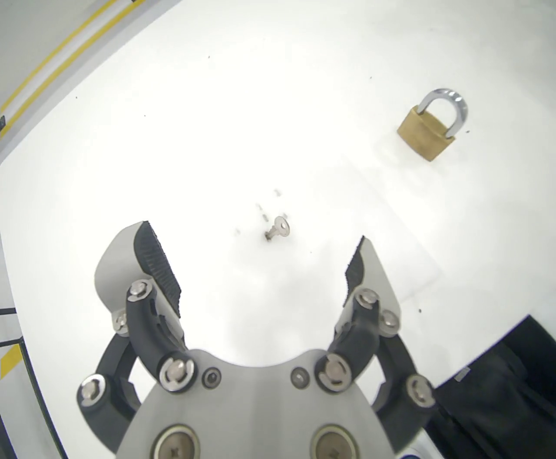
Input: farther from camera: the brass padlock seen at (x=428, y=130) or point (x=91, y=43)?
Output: point (x=91, y=43)
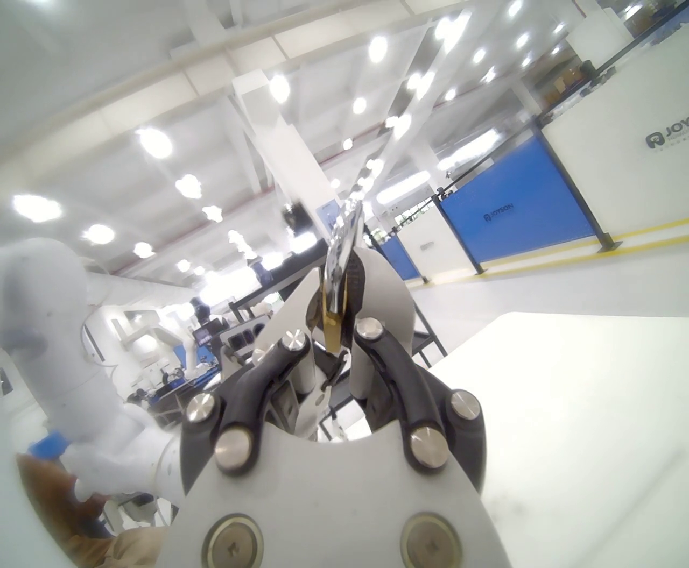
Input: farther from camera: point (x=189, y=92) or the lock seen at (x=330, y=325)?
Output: point (x=189, y=92)
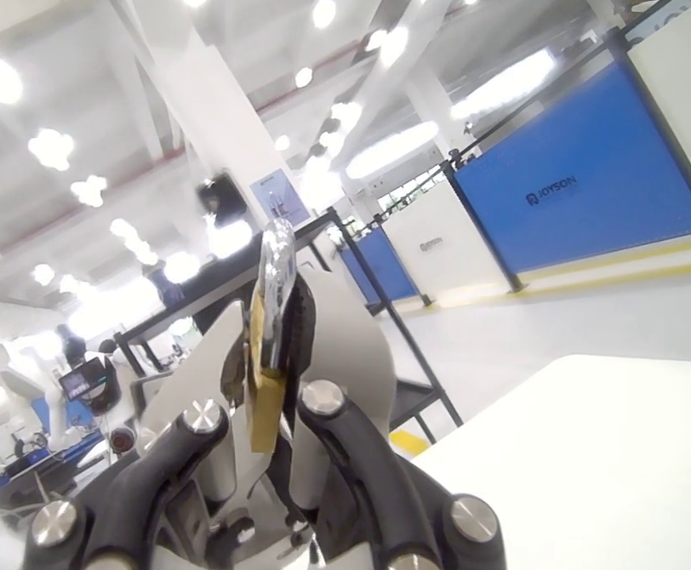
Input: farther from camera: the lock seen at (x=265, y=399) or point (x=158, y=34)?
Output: point (x=158, y=34)
